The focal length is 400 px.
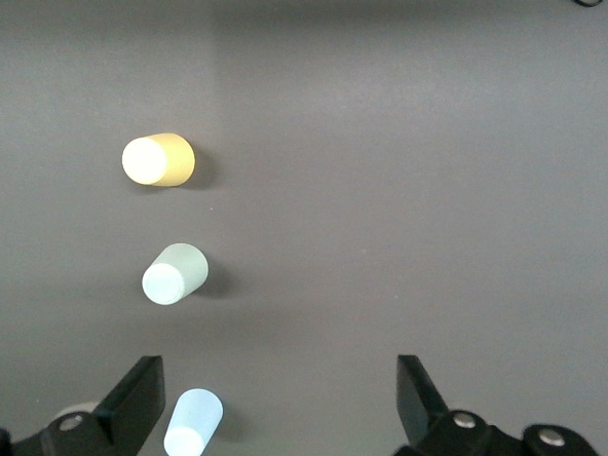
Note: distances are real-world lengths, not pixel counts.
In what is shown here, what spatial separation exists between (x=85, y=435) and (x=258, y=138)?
1.612 feet

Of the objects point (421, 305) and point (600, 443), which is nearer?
point (421, 305)

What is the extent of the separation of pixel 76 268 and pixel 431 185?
1.782ft

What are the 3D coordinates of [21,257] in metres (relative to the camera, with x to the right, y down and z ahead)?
(-0.430, 0.045, 0.593)

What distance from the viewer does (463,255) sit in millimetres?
588

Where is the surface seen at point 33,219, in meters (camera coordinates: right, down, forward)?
(-0.403, -0.013, 0.582)

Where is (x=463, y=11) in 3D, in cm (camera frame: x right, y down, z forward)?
(21.2, -28.7, 52.6)

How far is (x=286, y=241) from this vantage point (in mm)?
586

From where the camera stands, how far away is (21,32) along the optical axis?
53.4cm

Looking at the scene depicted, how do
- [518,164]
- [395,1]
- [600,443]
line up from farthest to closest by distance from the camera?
[600,443] > [518,164] > [395,1]

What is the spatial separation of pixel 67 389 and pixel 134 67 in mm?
516

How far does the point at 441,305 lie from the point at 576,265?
20.7 centimetres

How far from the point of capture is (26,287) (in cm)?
60.1

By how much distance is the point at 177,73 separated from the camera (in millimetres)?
543

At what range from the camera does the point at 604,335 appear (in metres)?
0.61

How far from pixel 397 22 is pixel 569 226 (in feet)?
1.25

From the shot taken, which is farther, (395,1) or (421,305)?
(421,305)

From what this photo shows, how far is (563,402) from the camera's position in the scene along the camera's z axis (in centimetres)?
63.2

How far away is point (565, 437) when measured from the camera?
0.313 ft

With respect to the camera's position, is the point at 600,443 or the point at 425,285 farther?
the point at 600,443

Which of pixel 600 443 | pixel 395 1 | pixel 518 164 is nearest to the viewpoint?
pixel 395 1

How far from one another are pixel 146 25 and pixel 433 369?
2.148 feet

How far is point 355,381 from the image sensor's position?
628mm
